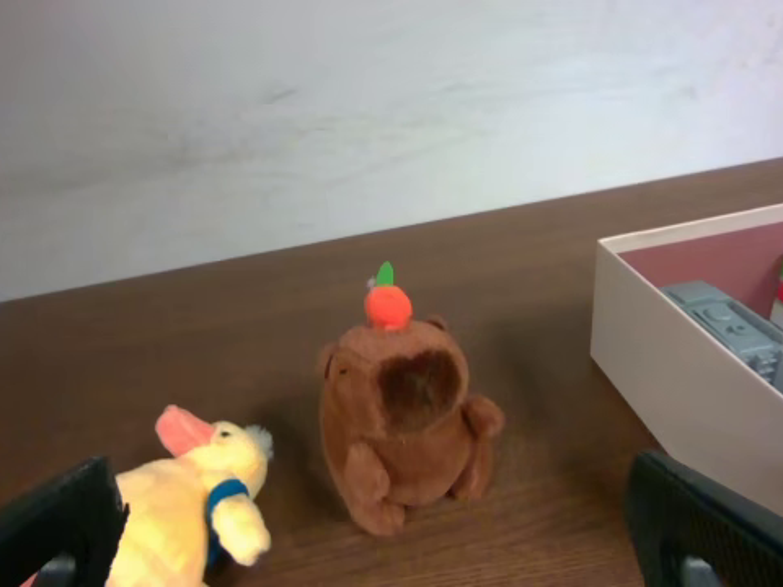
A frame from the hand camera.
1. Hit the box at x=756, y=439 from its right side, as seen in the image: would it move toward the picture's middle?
yes
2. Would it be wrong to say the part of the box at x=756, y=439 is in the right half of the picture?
no
